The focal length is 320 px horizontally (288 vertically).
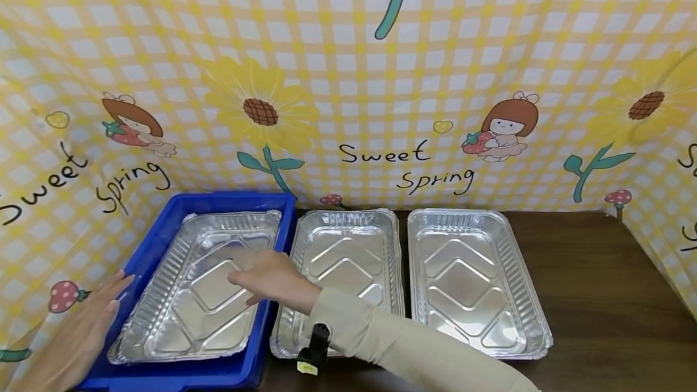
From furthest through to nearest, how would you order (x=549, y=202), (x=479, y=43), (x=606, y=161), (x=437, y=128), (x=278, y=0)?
(x=549, y=202) → (x=606, y=161) → (x=437, y=128) → (x=479, y=43) → (x=278, y=0)

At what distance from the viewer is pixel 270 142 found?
0.576 meters

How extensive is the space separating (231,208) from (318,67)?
438 mm

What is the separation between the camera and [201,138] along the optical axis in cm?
58.1

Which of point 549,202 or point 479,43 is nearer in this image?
point 479,43

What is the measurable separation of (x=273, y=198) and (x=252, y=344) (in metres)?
0.306

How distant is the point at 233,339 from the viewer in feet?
1.790

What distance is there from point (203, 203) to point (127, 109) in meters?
0.248

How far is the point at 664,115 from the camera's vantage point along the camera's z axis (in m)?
0.495

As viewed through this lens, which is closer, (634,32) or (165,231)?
(634,32)

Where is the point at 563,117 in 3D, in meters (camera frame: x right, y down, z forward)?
(0.352, -0.143, 0.491)

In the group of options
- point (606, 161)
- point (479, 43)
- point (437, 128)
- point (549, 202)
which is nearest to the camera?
point (479, 43)

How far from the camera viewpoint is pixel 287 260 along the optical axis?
0.422 metres

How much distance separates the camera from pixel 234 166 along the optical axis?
637 millimetres

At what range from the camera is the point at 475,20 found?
377 mm

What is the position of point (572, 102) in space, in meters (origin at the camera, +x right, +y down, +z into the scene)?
(0.352, -0.163, 0.469)

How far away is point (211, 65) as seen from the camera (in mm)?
471

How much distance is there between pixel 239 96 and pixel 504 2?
389 mm

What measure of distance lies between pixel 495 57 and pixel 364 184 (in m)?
0.338

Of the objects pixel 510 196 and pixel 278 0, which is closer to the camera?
pixel 278 0

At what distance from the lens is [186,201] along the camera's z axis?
69.4 cm

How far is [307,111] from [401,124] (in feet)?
0.482

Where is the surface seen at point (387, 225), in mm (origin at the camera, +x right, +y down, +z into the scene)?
(83, 67, 665)
